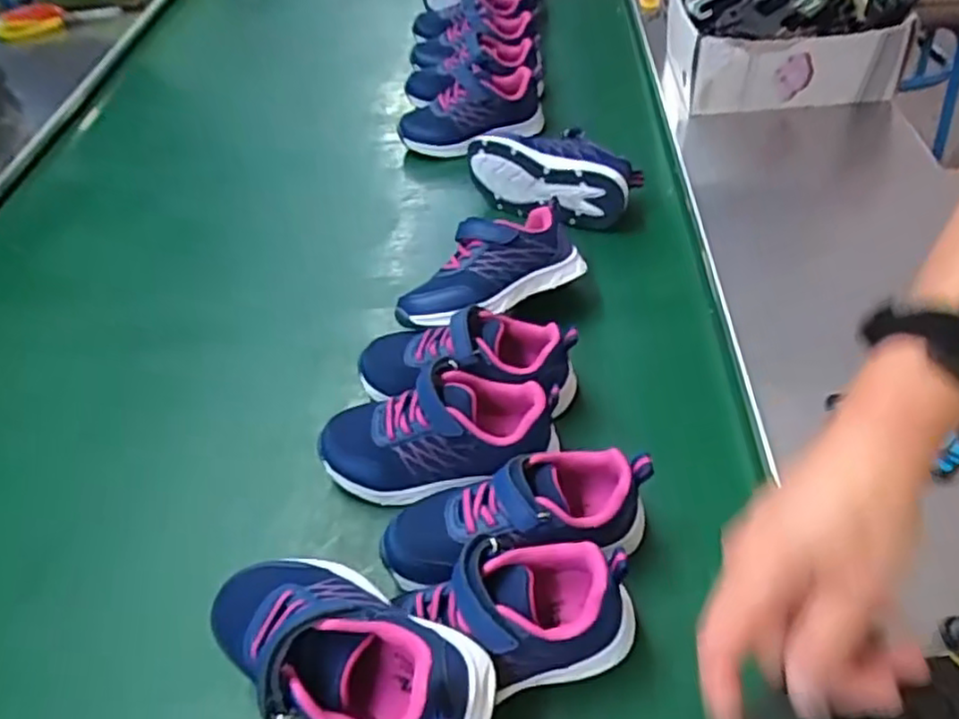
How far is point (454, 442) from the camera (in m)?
0.47
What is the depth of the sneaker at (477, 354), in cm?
54.6
